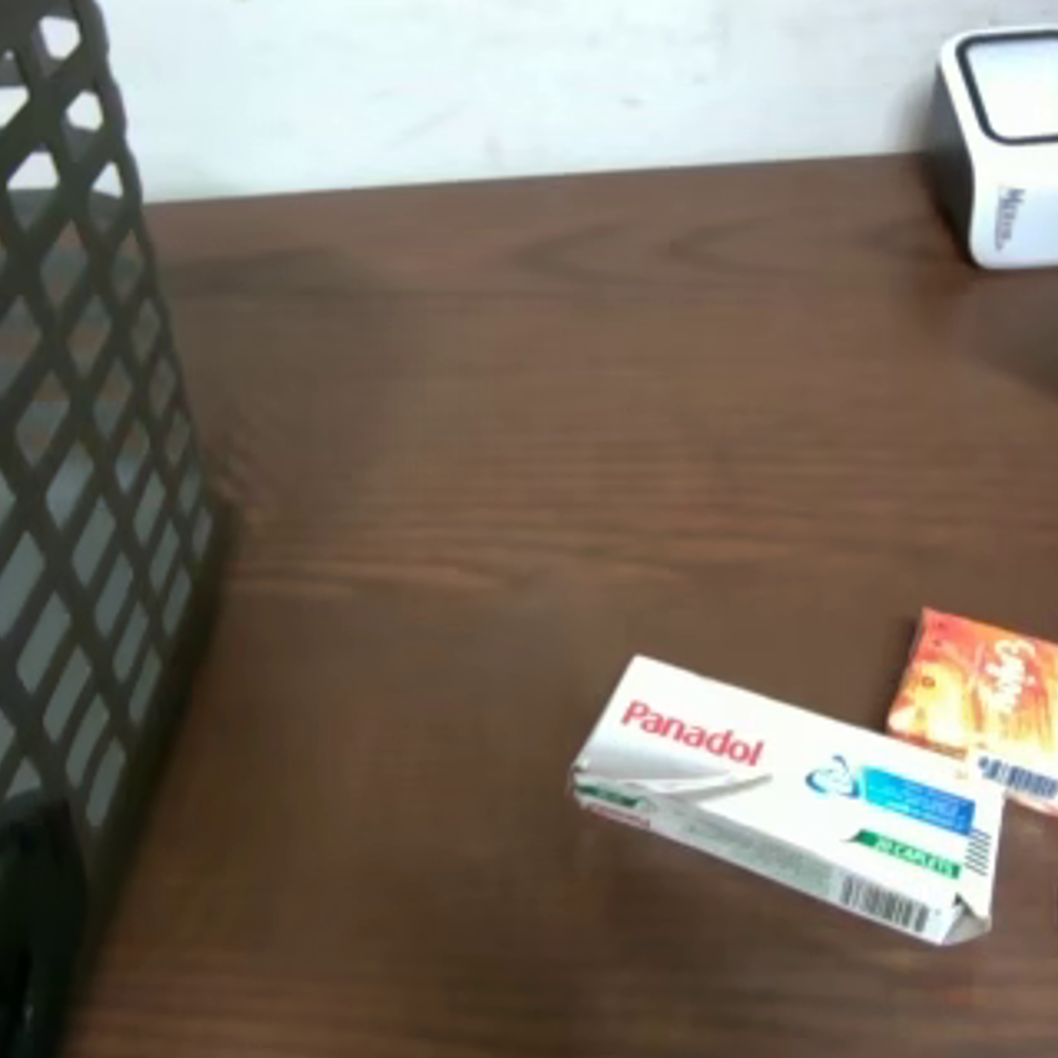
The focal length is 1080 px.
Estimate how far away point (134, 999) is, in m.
0.322
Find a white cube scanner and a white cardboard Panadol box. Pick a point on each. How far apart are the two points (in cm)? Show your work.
White cube scanner: pixel (1033, 147), depth ≈ 53.6 cm
White cardboard Panadol box: pixel (824, 804), depth ≈ 33.0 cm
Offset across the image ≈ 30.5 cm
Depth offset = 53.6 - 33.0 = 20.6 cm
Straight-line distance = √(offset across the image² + depth offset²) = √(30.5² + 20.6²) = 36.8 cm
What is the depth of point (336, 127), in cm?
65.6
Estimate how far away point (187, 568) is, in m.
0.379
